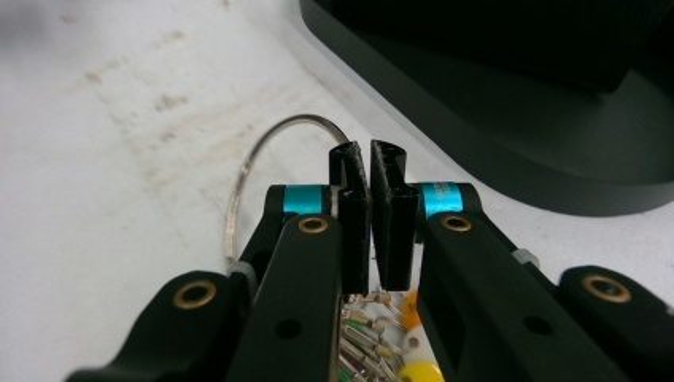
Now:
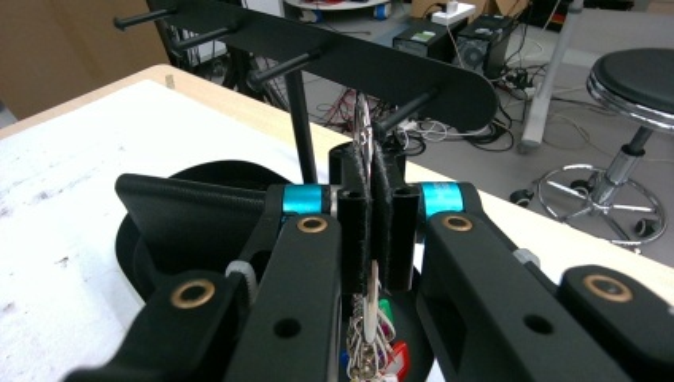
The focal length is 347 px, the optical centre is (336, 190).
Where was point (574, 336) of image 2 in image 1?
on the gripper
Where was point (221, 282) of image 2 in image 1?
on the gripper
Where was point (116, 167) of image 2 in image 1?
out of view
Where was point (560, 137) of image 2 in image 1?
out of view
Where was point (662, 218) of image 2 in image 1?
out of view
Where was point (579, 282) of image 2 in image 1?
on the gripper
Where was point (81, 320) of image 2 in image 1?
[254, 54]
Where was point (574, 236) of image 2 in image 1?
out of view
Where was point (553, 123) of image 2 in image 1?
out of view
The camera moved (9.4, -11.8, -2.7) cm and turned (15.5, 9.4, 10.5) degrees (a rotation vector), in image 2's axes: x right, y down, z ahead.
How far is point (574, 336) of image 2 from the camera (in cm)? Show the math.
In image 1: it moves with the camera, so can't triangulate
Depth by eye ≈ 4.8 cm
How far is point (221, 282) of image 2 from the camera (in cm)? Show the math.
In image 1: it moves with the camera, so can't triangulate
Depth by eye ≈ 6.2 cm
